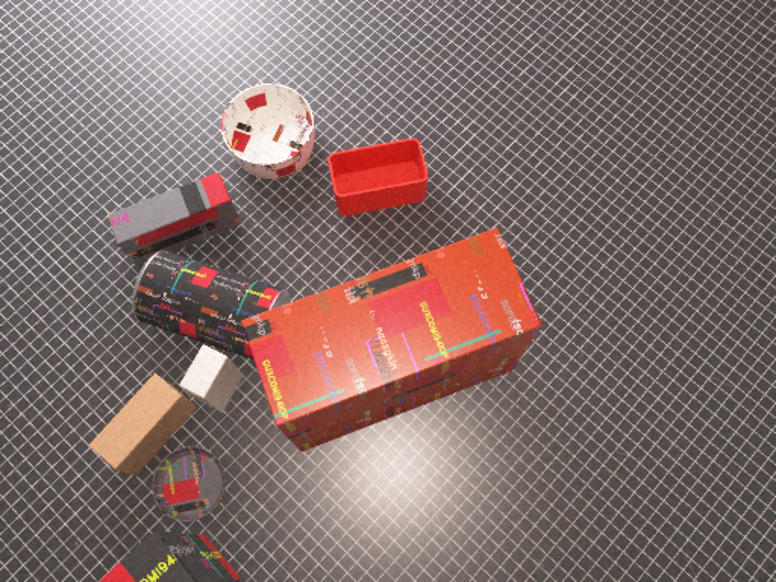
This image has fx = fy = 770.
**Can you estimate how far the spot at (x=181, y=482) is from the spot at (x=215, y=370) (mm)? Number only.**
112

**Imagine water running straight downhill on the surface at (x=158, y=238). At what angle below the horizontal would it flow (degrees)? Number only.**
90

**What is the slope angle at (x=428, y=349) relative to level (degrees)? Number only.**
0

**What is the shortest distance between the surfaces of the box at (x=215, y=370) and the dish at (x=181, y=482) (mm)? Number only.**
34

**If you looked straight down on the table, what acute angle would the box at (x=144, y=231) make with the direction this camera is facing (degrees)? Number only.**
68

